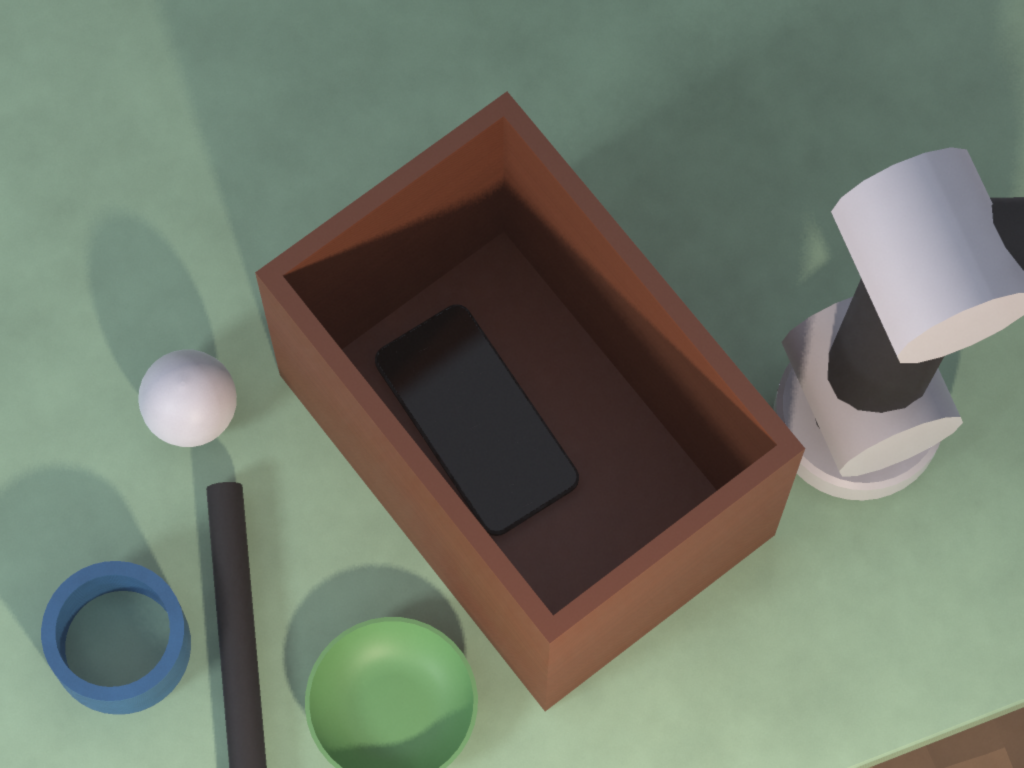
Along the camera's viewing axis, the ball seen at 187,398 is 204 cm out.
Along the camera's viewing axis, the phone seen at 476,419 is 210 cm out.
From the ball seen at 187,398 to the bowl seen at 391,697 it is 24 cm.
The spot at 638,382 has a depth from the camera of 209 cm.
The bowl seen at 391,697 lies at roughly 205 cm from the camera.
